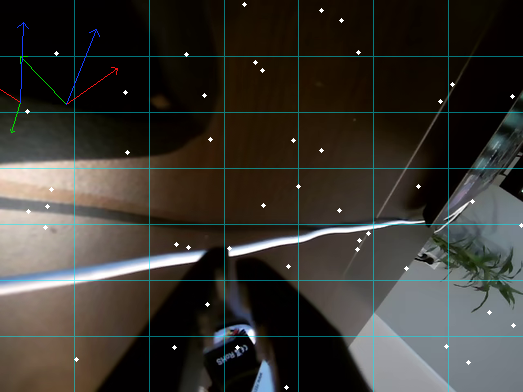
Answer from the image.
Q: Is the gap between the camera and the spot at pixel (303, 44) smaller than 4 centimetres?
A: nope
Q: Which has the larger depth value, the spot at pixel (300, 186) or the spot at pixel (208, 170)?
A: the spot at pixel (300, 186)
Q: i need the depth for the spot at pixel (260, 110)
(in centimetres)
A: 8.0 centimetres
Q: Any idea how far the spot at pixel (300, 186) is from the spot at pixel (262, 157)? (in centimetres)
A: 3.6 centimetres
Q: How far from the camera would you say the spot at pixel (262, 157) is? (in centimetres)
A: 9.3 centimetres
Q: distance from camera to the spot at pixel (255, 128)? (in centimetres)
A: 8.3 centimetres
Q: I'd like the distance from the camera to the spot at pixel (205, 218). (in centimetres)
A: 9.5 centimetres
